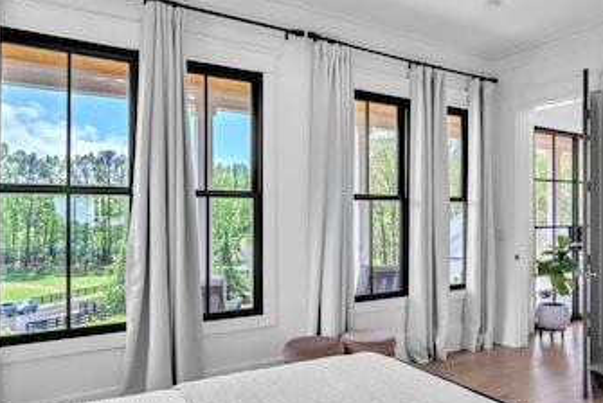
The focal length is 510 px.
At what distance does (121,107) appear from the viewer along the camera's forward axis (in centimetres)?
344

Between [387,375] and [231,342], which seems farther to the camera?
[231,342]

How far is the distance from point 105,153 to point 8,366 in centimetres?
130

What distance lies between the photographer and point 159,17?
3.33 metres

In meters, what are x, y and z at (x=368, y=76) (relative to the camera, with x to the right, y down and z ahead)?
(0.58, -1.04, 4.19)

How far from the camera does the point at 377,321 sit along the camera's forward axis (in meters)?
4.21

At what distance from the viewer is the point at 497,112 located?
15.6ft

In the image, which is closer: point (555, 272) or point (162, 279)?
point (162, 279)

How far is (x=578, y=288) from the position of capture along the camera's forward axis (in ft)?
18.8

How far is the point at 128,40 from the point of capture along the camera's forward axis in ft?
11.0

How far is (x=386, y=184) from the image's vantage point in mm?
4422

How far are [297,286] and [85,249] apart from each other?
1404mm

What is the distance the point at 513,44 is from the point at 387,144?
4.87 ft

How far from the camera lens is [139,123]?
327 centimetres

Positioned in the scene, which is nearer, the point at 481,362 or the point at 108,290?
the point at 108,290

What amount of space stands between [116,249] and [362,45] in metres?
2.39

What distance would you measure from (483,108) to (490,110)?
0.13m

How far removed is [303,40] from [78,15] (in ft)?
4.80

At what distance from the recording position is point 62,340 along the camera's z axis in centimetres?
318

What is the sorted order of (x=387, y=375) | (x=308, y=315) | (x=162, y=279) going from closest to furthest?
(x=387, y=375)
(x=162, y=279)
(x=308, y=315)

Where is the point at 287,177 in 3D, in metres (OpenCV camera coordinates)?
(-0.07, -0.18, 3.80)

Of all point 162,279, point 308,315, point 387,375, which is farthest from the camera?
point 308,315

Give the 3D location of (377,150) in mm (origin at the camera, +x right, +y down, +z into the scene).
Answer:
(694, -449, 4398)
